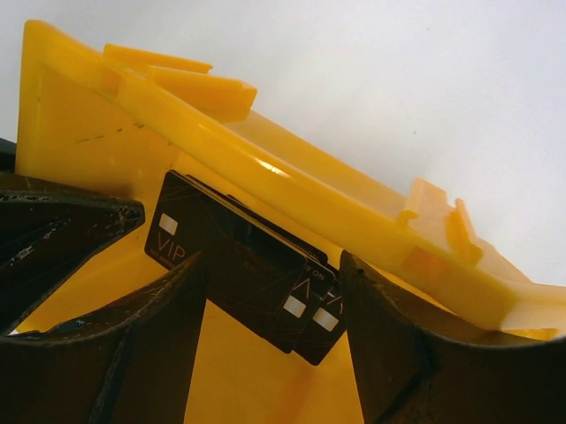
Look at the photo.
Q: Work out how far pixel 155,32 is from pixel 562,204. I need it in cm. Format: JSON
A: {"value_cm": 31.6}
Q: I'd like the distance from the camera to pixel 189,118. I need it in cm. Format: JSON
A: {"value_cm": 9.7}
Q: Say how far pixel 531,215 is from pixel 26,268. I need it in cm. Format: JSON
A: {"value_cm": 28.4}
Q: Estimate the camera's range to pixel 155,32. I need it in cm. Format: JSON
A: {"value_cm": 25.6}
Q: From where this photo was taken, how far away is pixel 562,204, in cm? Format: JSON
A: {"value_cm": 23.4}
Q: Is it more than 10 centimeters from the camera to pixel 531,215? Format: JSON
A: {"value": true}
Q: Give me the range from the camera to pixel 26,268. I need it in cm. Format: JSON
A: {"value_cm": 11.8}
Q: I'd like to know the distance between pixel 407,31 and pixel 189,118. I need it in cm. Format: JSON
A: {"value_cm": 22.5}
